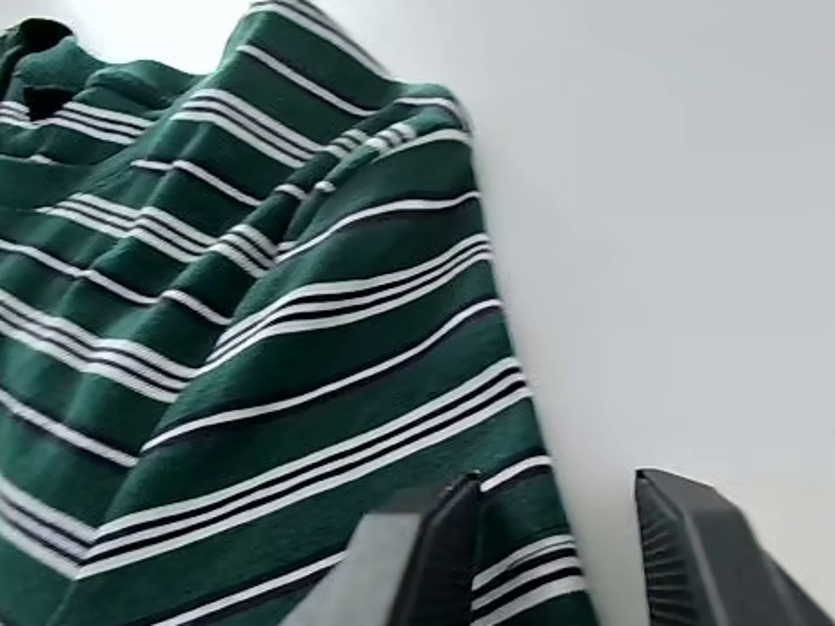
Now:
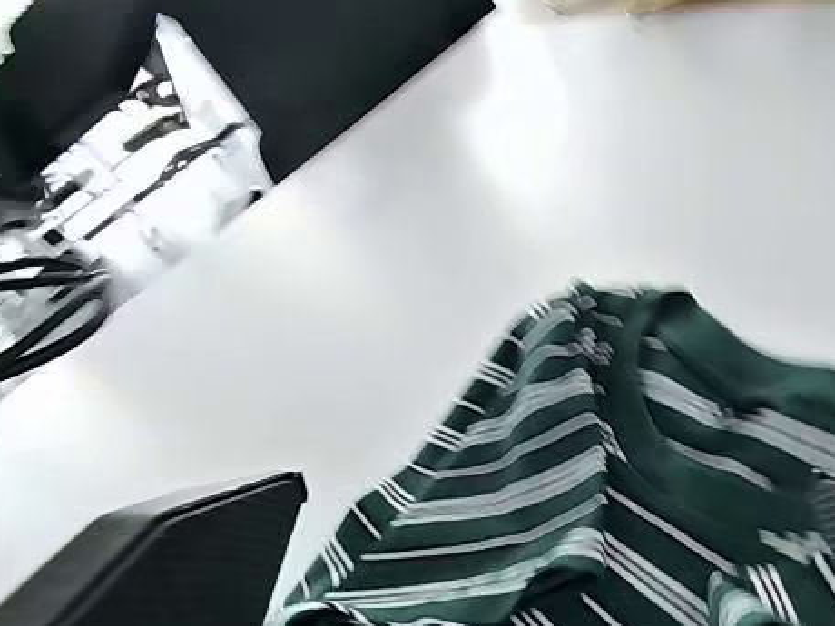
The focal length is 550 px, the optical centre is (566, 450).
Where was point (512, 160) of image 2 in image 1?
out of view
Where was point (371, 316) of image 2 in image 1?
out of view
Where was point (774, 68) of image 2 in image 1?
out of view
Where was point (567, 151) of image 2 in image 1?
out of view
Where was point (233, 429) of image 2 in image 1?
out of view
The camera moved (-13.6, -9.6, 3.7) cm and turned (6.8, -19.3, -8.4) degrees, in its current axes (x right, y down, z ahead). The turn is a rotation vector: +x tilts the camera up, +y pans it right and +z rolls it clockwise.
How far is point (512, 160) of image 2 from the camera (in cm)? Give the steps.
Same point in image 1: out of view, so can't triangulate
Depth by eye ~ 43.8 cm
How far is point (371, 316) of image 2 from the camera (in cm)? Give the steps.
Same point in image 1: out of view, so can't triangulate
Depth by eye ~ 38.1 cm
